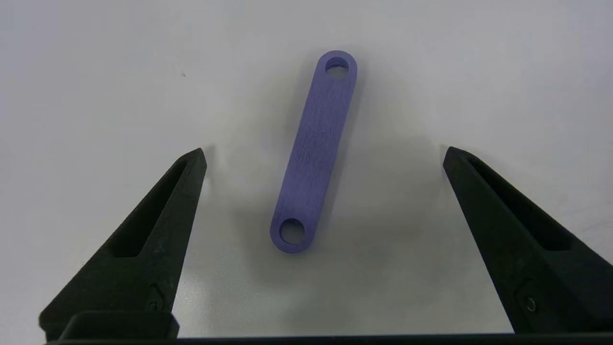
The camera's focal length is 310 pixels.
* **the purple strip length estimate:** 0.088 metres
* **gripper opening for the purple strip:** 0.018 metres
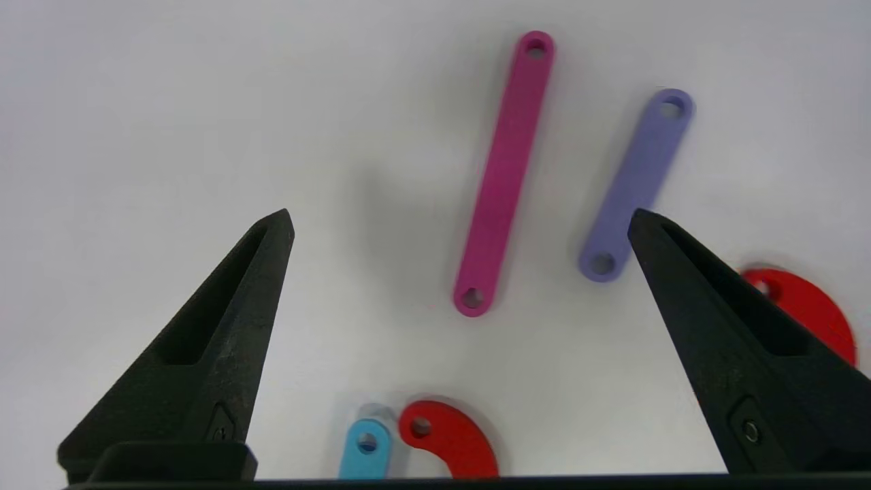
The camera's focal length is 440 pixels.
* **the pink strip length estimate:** 0.128 metres
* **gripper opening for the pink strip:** 0.017 metres
